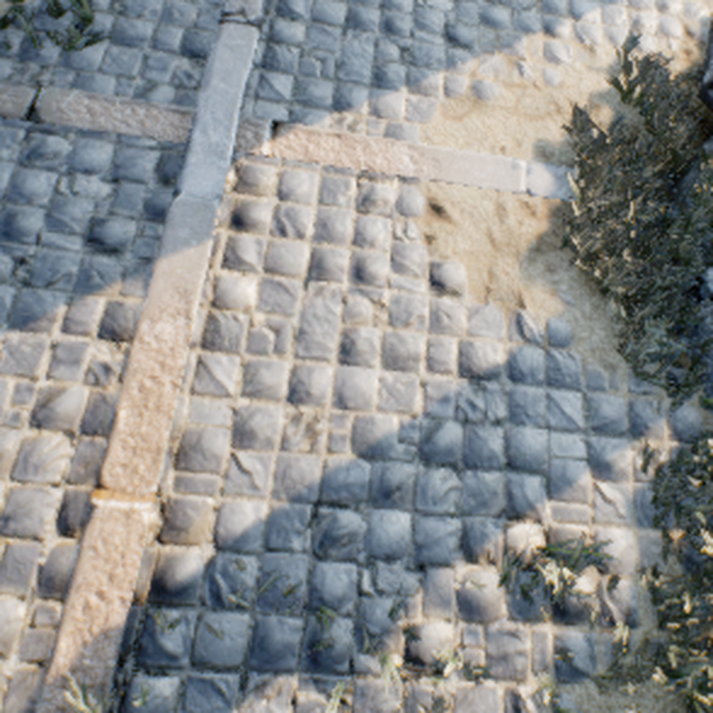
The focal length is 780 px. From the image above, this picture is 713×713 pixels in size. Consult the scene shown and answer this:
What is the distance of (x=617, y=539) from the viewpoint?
441 cm

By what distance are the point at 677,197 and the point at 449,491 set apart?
97.8 inches

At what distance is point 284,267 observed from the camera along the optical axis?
4.73 metres

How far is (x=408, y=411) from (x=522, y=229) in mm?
1431

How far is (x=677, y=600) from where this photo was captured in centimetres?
414

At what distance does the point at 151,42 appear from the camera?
16.9ft

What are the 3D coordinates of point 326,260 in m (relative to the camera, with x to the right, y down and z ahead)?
(-0.17, -0.61, 4.77)

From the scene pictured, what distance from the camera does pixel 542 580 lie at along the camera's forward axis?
4.00 m

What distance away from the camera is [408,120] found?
514 cm

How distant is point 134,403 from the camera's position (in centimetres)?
436

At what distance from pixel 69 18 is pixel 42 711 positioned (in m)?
3.96

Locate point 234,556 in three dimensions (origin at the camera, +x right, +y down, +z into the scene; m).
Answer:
(-0.57, 0.93, 4.24)

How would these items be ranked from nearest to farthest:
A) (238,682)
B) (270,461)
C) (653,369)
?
(238,682) → (270,461) → (653,369)

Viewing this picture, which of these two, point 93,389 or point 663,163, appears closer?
point 93,389

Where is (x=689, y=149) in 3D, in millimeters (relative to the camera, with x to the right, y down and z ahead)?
(2359, -1452, 5061)

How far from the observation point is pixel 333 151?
4999mm

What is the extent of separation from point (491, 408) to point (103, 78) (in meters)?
3.22

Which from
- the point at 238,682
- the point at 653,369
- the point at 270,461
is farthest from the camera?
the point at 653,369

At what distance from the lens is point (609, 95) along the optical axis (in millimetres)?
5384

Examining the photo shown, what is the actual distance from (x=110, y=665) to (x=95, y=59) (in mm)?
3494

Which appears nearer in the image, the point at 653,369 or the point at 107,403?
the point at 107,403

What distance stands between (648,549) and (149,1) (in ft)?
15.5

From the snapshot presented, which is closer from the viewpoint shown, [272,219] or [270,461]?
[270,461]
